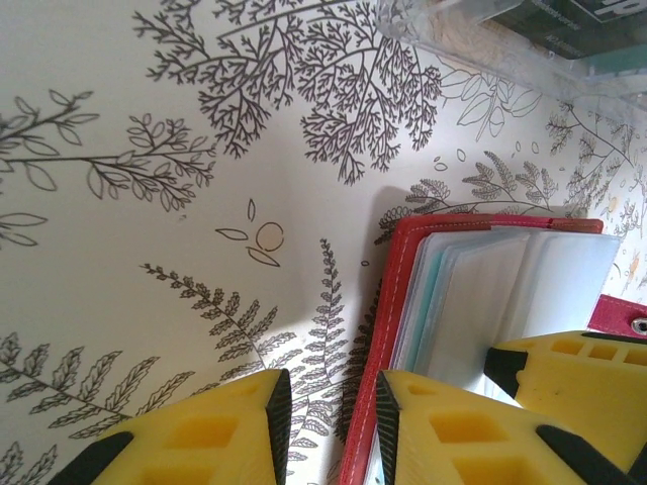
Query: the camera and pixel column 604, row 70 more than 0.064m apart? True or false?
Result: true
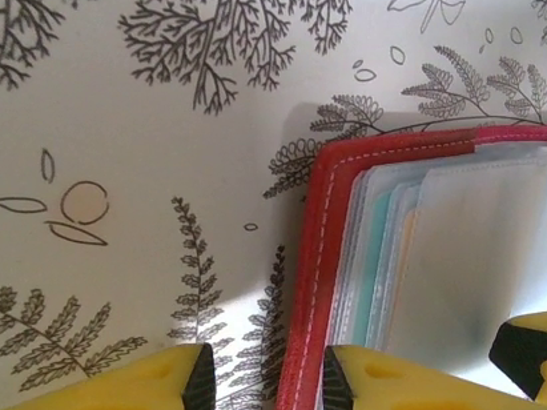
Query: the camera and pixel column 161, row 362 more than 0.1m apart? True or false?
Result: false
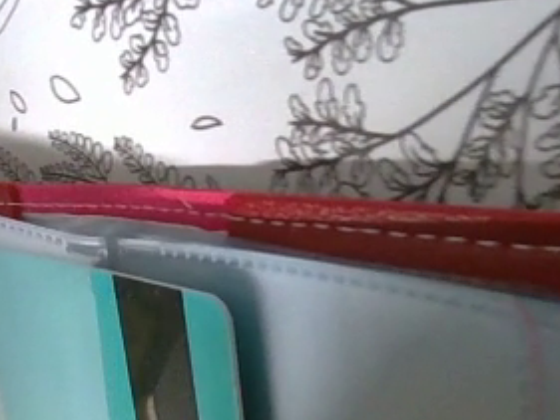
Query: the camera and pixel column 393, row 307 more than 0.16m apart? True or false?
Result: false
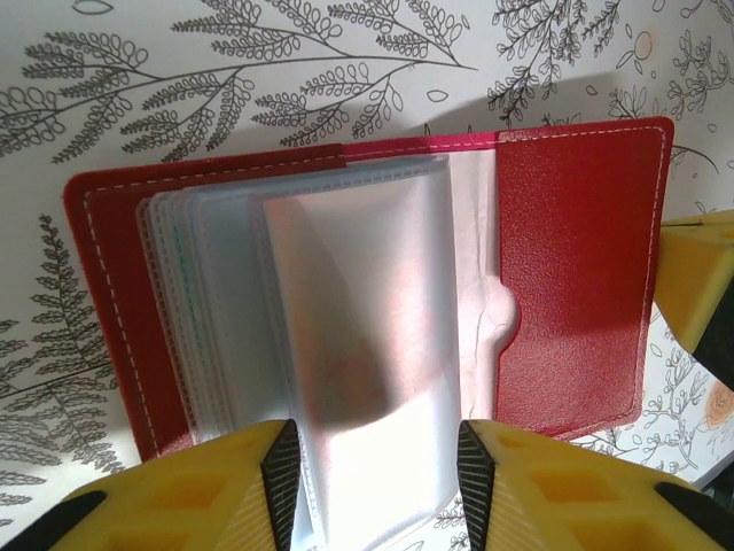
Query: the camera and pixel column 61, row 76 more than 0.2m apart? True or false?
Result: false
